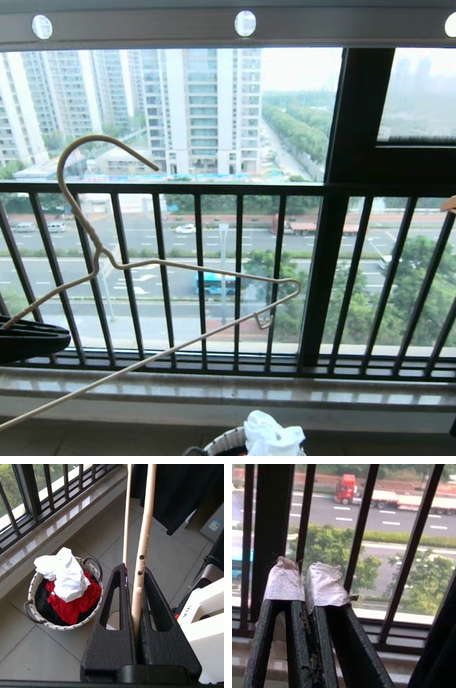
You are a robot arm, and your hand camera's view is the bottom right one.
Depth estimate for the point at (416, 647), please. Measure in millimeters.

1154 mm from the camera.

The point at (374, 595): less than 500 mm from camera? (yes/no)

No.

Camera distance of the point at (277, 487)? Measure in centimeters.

Roughly 93.6 cm from the viewpoint.

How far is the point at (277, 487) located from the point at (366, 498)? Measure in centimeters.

Roughly 19.7 cm.

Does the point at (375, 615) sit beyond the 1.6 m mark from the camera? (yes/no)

No.

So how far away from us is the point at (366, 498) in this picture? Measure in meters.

Its depth is about 0.906 m.

